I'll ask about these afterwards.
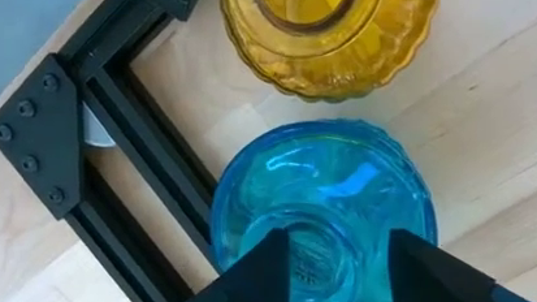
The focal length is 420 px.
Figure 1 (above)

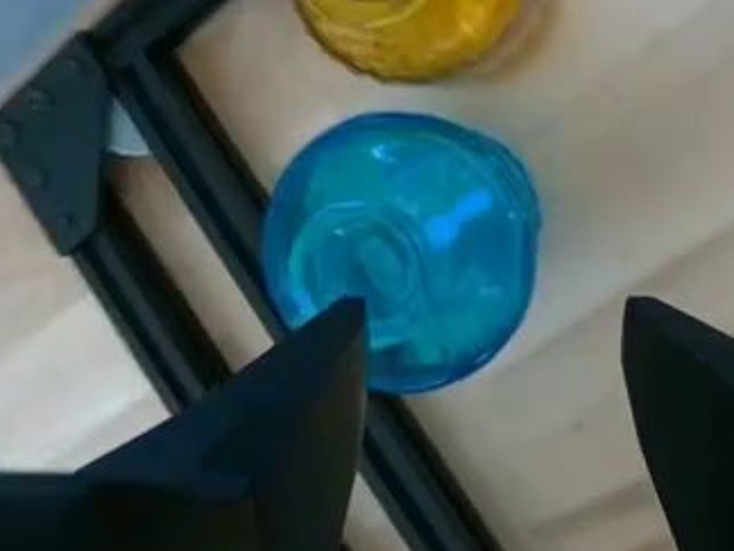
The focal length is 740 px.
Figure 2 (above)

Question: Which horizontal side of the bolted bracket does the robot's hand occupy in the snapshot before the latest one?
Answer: right

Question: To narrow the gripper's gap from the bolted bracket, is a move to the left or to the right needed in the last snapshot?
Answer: left

